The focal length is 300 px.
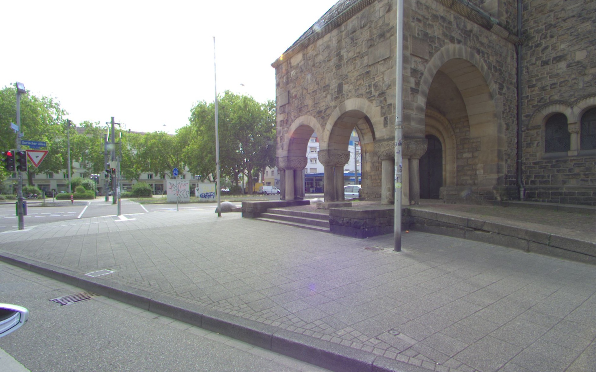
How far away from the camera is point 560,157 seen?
1112 cm

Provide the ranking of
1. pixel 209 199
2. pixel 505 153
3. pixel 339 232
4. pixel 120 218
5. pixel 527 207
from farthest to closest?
pixel 209 199 → pixel 120 218 → pixel 505 153 → pixel 527 207 → pixel 339 232

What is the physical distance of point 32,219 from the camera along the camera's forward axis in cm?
1649

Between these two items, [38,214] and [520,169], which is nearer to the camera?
[520,169]

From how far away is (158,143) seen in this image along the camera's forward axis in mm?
79381

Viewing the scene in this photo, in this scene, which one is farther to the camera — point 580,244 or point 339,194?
point 339,194

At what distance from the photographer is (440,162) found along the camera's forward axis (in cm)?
1416

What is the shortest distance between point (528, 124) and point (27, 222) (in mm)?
23137

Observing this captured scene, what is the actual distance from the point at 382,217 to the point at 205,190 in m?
25.3

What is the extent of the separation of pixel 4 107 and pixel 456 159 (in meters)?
57.4

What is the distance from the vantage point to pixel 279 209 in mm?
12057

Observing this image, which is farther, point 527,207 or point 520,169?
point 520,169

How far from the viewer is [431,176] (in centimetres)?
1451

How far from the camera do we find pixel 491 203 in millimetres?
11374

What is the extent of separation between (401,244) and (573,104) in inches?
385

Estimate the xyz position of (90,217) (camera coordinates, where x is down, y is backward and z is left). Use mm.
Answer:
(1390, -17257, 11791)

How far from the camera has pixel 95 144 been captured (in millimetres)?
74035

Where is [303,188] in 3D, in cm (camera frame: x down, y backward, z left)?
(-11, -1379, -21)

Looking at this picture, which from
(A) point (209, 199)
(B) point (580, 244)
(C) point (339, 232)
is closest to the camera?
(B) point (580, 244)

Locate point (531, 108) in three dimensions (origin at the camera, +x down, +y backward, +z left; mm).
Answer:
(-3075, -11776, -9025)

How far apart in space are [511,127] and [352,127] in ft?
20.3

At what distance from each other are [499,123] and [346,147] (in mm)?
5652

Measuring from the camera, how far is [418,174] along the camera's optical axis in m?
8.71
